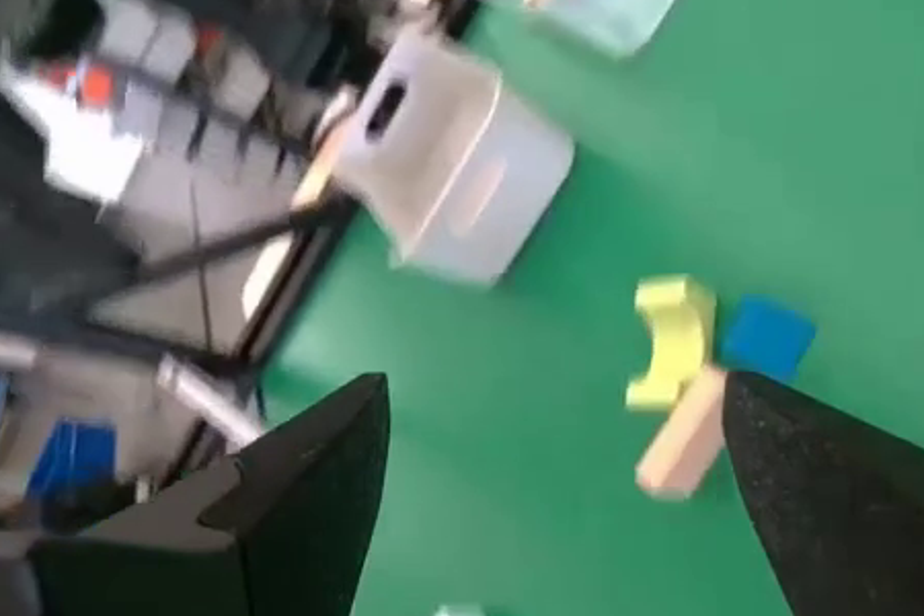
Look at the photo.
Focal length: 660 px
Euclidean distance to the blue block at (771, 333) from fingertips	8.4in
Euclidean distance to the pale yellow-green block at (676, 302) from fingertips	8.7in
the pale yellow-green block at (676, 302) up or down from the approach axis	down
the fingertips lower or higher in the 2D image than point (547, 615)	higher
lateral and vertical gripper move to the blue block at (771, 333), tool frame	4.5in to the right, then 2.6in down
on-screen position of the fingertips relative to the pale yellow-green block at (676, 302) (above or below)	below
